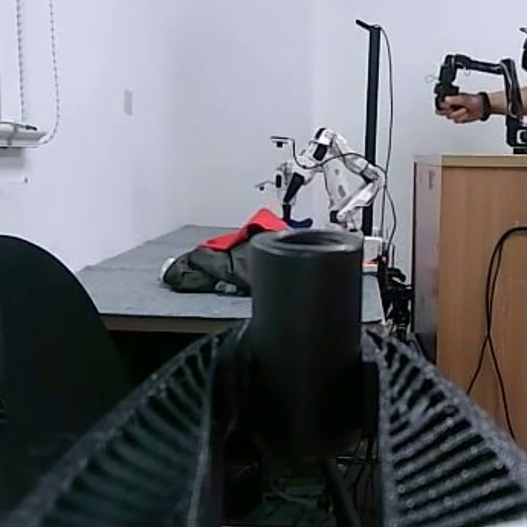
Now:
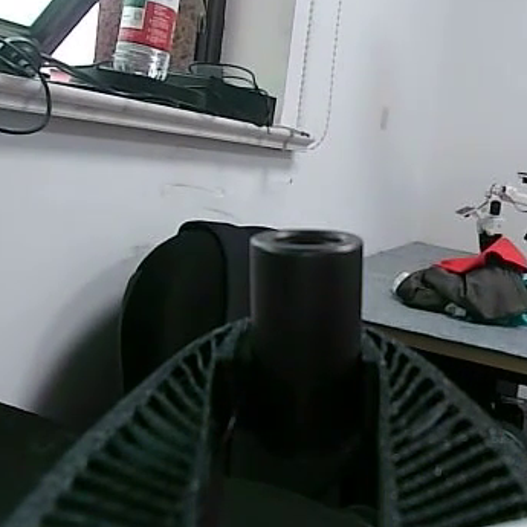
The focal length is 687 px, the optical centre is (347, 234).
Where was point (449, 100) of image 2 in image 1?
[196, 77]
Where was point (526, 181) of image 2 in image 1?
[280, 144]
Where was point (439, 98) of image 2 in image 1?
[185, 76]
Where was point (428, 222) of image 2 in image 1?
[195, 204]
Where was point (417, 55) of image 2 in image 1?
[153, 33]
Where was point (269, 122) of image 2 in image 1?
out of view
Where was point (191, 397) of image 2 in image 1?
on the gripper
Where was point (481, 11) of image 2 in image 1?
out of view
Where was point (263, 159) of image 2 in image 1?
out of view
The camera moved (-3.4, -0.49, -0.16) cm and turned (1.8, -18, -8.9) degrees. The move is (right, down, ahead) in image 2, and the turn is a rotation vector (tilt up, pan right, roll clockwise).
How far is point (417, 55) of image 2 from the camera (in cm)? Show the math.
In image 1: (153, 33)
Lens distortion: small
With the camera's turn undone = (153, 33) rotated by (-1.8, 18, 8.9) degrees = (404, 52)
Shift in x = 404 - 417 = -13 px
Pixels from centre = 404 - 347 = 57 px
Depth = (focal length · move right - pixels from centre · move ahead) / shift = (687 · (-3.4) - 57 · (-0.16)) / (-13) = (-2335.8 - (-9.12)) / (-13) = -2326.68 / (-13) = 179.0 cm
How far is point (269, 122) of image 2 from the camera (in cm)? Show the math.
In image 1: out of view, so can't triangulate
Depth by eye ≈ 108.2 cm
